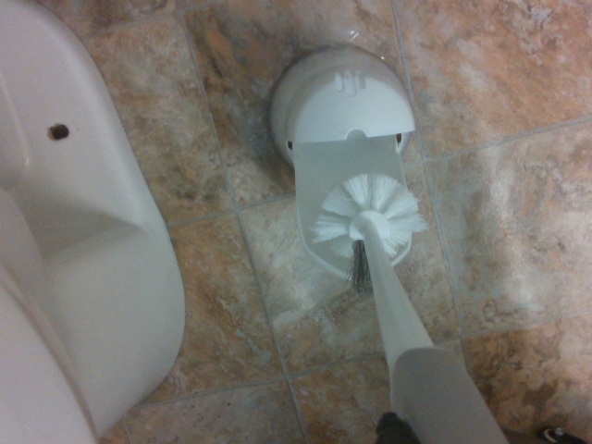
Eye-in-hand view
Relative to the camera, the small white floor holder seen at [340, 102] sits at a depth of 14.9 inches.
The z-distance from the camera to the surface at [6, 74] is 20.6 inches.
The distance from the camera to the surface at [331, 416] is 24.3 inches.
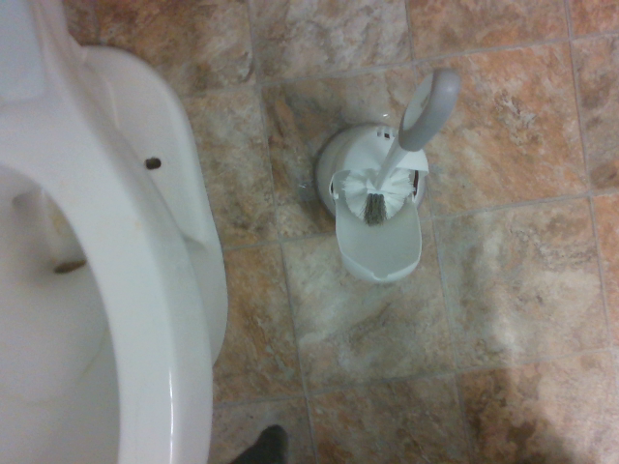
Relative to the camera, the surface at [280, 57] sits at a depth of 28.7 inches.
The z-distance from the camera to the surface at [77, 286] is 23.8 inches.
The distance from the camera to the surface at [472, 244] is 28.5 inches.
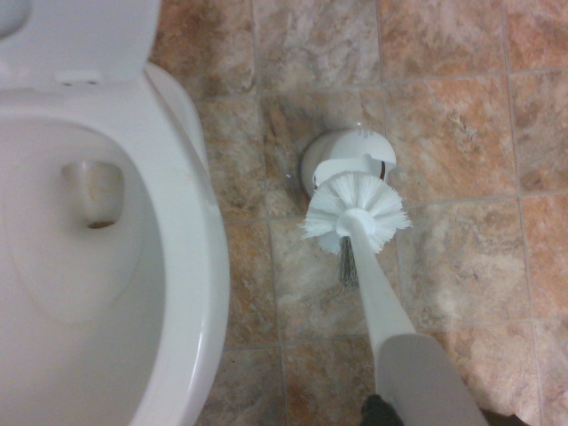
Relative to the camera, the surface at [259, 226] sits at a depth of 32.2 inches.
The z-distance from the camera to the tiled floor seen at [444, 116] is 32.5 inches.
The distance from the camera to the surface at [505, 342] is 32.1 inches.
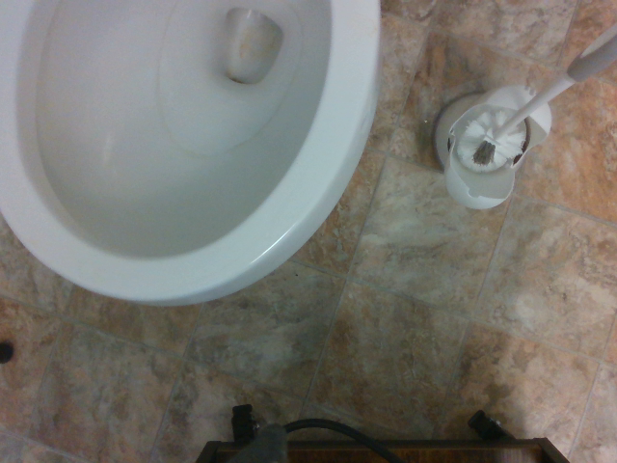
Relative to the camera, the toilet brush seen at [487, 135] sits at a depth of 29.3 inches.
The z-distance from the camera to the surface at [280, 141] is 25.1 inches.
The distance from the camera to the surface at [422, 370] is 33.6 inches.
